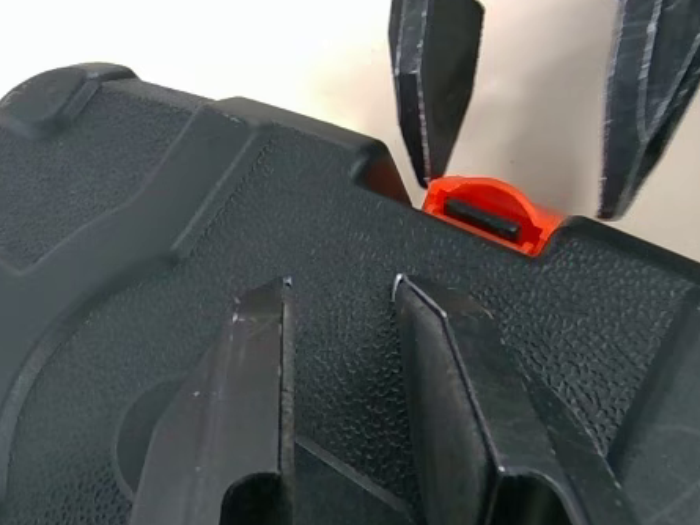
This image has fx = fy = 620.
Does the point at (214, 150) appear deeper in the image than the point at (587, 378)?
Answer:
Yep
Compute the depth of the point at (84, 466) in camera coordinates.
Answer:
4 inches
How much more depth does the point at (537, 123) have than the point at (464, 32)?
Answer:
1 inch
